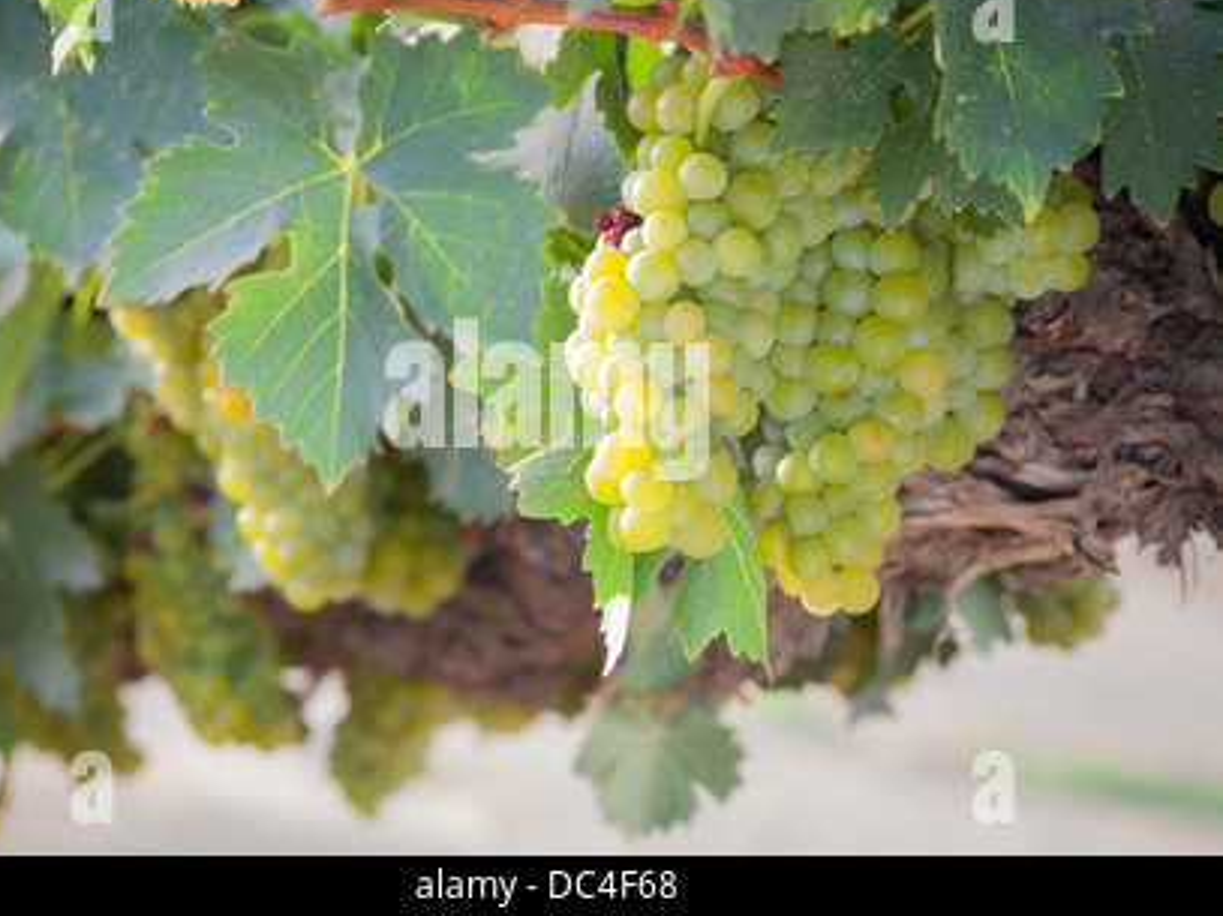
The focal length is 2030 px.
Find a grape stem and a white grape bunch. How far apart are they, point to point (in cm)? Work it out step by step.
Grape stem: at (530, 10), depth ≈ 58.2 cm
White grape bunch: at (791, 340), depth ≈ 63.6 cm
Difference across the image ≈ 12.3 cm
Depth difference = 63.6 - 58.2 = 5.4 cm
Straight-line distance = sqrt(difference across the image^2 + depth difference^2) = sqrt(12.3^2 + 5.4^2) = 13.4 cm
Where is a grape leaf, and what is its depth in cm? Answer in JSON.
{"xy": [347, 220], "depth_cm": 66.5}
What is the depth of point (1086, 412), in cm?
71.8
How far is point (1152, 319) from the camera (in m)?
0.70
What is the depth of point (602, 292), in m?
0.60
